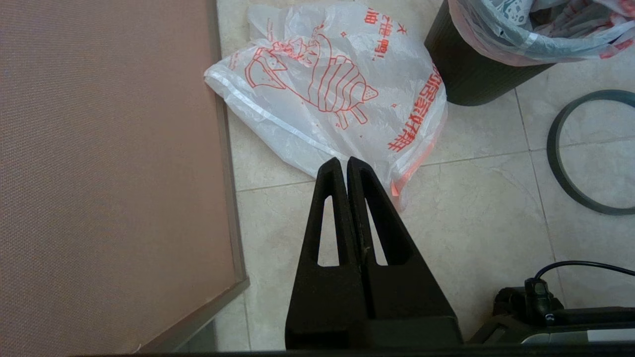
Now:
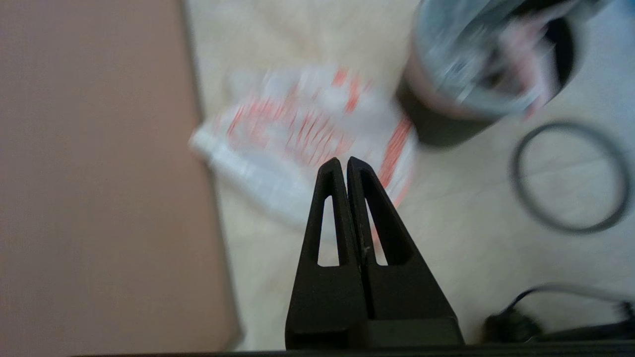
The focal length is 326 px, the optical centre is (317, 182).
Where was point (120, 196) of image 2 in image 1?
[124, 115]
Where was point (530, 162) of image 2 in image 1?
[571, 132]
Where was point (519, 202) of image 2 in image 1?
[552, 174]
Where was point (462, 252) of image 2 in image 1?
[482, 220]
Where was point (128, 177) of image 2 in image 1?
[134, 96]
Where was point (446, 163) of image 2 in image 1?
[478, 126]
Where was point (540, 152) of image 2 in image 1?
[585, 122]
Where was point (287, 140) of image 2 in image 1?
[308, 84]
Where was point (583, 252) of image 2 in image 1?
[616, 233]
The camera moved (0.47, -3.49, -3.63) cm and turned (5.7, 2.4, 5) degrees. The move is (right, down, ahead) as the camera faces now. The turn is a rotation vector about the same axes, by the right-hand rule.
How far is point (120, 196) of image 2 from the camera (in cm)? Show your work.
In image 1: (124, 115)
Lens distortion: small
Corrected for the turn = (124, 115) rotated by (-5.7, -2.4, -5) degrees = (104, 165)
Disparity in y = 165 - 196 = -31 px
Pixels from centre = 165 - 182 = -17 px
Depth = (focal length · move down - pixels from centre · move ahead) / disparity = (326 · (-3.49) - (-17) · (-3.63)) / (-31) = (-1137.74 - 61.71) / (-31) = -1199.45 / (-31) = 38.7 cm
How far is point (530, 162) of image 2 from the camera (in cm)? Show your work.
In image 1: (571, 132)
Lens distortion: small
Corrected for the turn = (571, 132) rotated by (-5.7, -2.4, -5) degrees = (543, 145)
Disparity in y = 145 - 162 = -17 px
Pixels from centre = 145 - 182 = -37 px
Depth = (focal length · move down - pixels from centre · move ahead) / disparity = (326 · (-3.49) - (-37) · (-3.63)) / (-17) = (-1137.74 - 134.31) / (-17) = -1272.05 / (-17) = 74.8 cm
